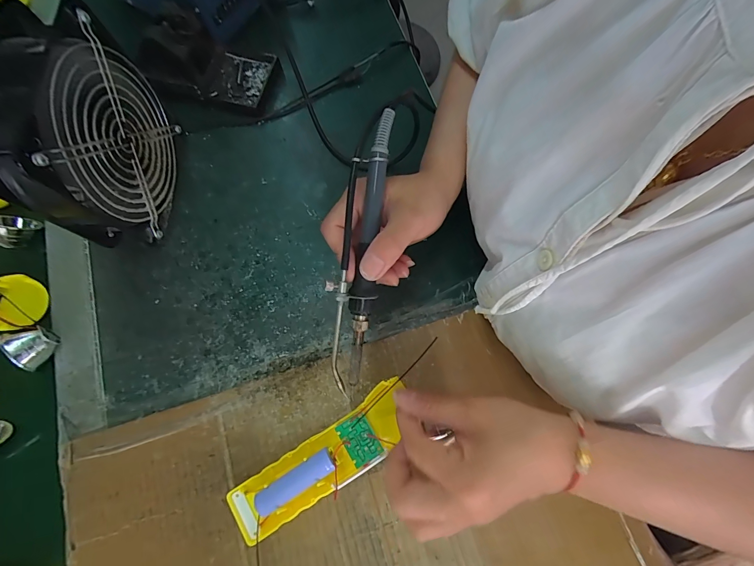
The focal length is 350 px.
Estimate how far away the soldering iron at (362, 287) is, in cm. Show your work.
Edge pixels: (377, 123), (351, 388)
Actual span across the line of sight ≈ 18.9 cm
Span in the image = sqrt((377 - 351)^2 + (388 - 123)^2) = 266 px
Distance from the camera = focal length * actual span / span in the image = 350 * 18.9 / 266 = 24.9 cm
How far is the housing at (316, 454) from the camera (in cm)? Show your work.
Edge pixels: (231, 511), (403, 386)
Actual span across the line of sight ≈ 16.4 cm
Span in the image = sqrt((403 - 231)^2 + (511 - 386)^2) = 213 px
Distance from the camera = focal length * actual span / span in the image = 350 * 16.4 / 213 = 26.9 cm
